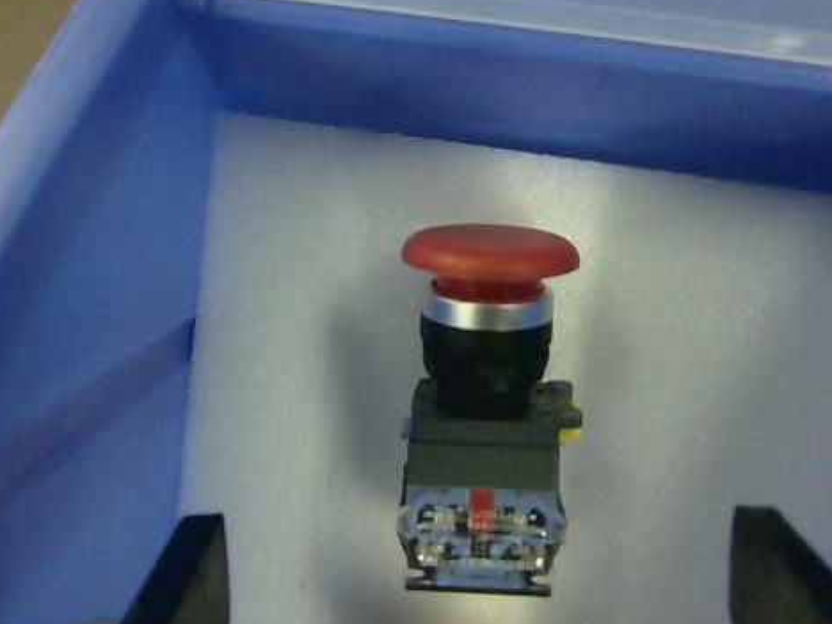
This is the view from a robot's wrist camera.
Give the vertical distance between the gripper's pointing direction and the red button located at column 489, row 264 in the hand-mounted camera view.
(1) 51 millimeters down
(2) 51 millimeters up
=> (2) 51 millimeters up
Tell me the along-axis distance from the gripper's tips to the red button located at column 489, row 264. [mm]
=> 15 millimeters.
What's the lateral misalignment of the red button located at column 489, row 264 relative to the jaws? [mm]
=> 4 millimeters right.
